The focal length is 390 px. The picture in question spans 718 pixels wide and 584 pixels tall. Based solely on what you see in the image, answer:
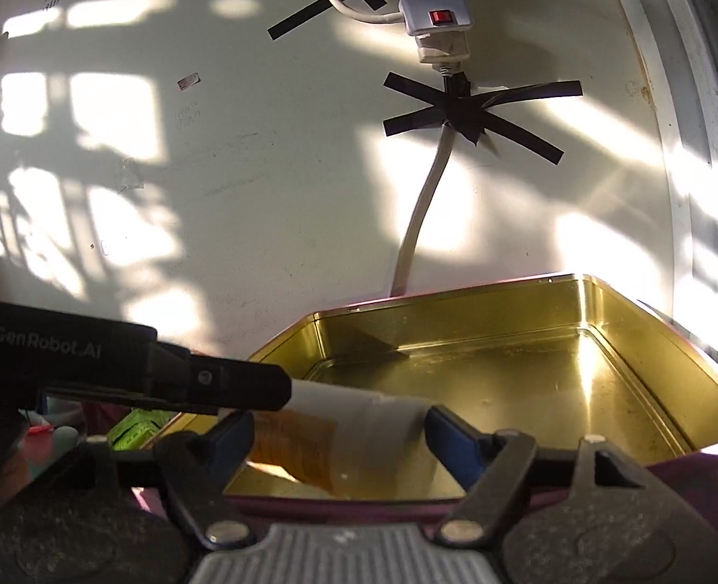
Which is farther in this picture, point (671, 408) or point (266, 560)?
point (671, 408)

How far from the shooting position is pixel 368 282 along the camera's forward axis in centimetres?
46.1

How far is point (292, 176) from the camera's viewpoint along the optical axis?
443 mm

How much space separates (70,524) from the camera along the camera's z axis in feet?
0.145

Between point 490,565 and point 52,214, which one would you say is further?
point 52,214

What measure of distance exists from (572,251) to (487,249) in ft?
0.343

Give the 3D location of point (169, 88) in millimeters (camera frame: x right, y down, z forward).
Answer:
(-246, -274, 432)

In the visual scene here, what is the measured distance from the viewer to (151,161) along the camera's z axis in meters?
0.462

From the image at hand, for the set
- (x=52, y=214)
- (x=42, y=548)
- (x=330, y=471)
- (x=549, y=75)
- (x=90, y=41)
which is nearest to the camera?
(x=42, y=548)

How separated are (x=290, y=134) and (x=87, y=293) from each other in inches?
16.33

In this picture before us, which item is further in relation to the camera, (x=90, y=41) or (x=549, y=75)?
(x=90, y=41)

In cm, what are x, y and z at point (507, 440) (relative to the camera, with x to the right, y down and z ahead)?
(3.8, 3.7, 9.0)

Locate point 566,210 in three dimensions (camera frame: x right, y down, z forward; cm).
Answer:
(23.6, -9.6, 40.4)

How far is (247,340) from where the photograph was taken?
0.504 m

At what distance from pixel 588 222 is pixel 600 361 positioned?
0.577ft

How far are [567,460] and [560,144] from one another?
1.357 ft

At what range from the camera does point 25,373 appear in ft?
0.253

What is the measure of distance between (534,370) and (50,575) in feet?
1.209

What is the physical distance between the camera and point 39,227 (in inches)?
20.41

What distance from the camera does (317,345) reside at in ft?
1.456

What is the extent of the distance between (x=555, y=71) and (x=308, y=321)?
1.334 feet

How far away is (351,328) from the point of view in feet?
1.454

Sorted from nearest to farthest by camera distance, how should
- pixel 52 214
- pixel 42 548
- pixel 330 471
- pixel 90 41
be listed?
1. pixel 42 548
2. pixel 330 471
3. pixel 90 41
4. pixel 52 214
